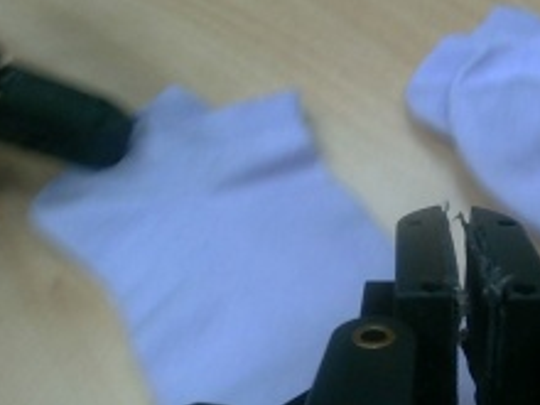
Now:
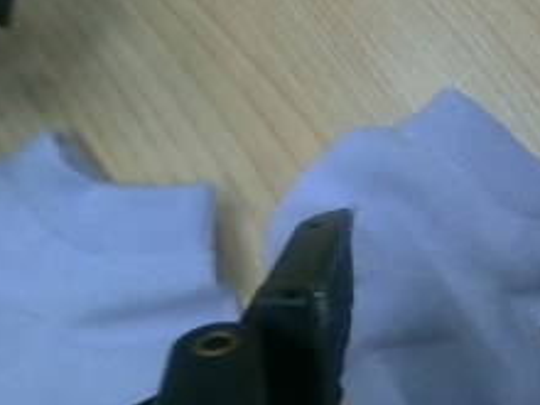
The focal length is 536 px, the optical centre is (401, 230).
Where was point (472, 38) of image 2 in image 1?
[430, 2]
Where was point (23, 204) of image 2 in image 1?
[152, 135]
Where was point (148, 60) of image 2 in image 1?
[213, 51]
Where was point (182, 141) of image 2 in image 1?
[249, 90]
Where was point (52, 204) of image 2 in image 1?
[173, 130]
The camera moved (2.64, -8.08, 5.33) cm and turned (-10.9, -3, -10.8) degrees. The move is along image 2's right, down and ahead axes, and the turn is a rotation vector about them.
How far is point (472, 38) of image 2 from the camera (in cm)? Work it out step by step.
Match in image 1: (430, 2)
Lens distortion: small
With the camera's turn undone = (430, 2) rotated by (10.9, 3, 10.8) degrees = (520, -118)
Parallax in y = -118 - 38 = -156 px
Pixels from centre = -118 - 230 = -348 px
Depth = (focal length * move down - pixels from centre * move ahead) / parallax = (536 * (-8.08) - (-348) * 5.33) / (-156) = (-4330.88 - (-1854.84)) / (-156) = -2476.04 / (-156) = 15.9 cm
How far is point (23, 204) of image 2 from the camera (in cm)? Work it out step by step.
Match in image 1: (152, 135)
Lens distortion: small
With the camera's turn undone = (152, 135) rotated by (10.9, 3, 10.8) degrees = (204, -17)
Parallax in y = -17 - 204 = -221 px
Pixels from centre = -17 - 230 = -247 px
Depth = (focal length * move down - pixels from centre * move ahead) / parallax = (536 * (-8.08) - (-247) * 5.33) / (-221) = (-4330.88 - (-1316.51)) / (-221) = -3014.37 / (-221) = 13.6 cm
